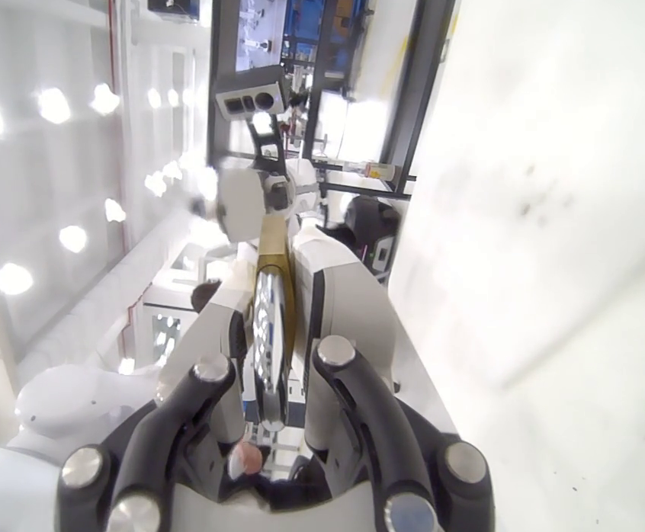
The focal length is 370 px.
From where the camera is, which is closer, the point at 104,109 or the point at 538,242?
the point at 538,242

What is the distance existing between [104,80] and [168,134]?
3.975ft

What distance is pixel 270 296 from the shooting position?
0.329 ft

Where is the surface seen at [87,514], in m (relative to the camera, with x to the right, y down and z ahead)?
(-0.042, 0.045, 0.059)

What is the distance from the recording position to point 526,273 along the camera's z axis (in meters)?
0.313

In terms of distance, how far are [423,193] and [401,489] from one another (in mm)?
545

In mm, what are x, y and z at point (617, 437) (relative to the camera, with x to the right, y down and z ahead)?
(167, 97, 211)

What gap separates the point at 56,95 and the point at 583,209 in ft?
17.402

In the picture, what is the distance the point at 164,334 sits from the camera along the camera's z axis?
5923 mm

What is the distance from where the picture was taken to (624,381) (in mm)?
214

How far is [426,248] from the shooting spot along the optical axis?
527mm

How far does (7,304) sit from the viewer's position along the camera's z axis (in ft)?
11.182

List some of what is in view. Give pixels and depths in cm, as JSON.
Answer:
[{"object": "padlock", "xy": [269, 303], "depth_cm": 10.0}]

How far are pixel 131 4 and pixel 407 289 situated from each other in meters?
5.967

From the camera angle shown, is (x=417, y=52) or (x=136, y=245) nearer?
(x=417, y=52)

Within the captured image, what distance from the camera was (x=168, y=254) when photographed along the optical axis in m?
6.044

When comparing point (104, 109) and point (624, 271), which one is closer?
point (624, 271)

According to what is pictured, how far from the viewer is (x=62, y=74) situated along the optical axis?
13.008 feet
